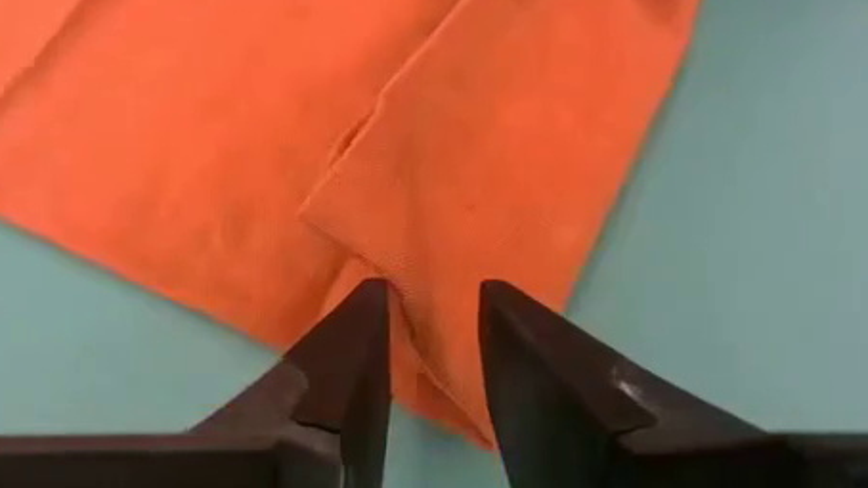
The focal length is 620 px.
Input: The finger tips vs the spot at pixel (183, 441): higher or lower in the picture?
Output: higher
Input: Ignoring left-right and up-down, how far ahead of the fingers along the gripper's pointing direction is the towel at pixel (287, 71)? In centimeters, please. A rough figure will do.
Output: 10
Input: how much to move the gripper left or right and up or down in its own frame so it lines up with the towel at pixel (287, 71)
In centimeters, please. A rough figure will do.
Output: left: 4; up: 3
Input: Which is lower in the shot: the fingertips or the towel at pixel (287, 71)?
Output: the fingertips
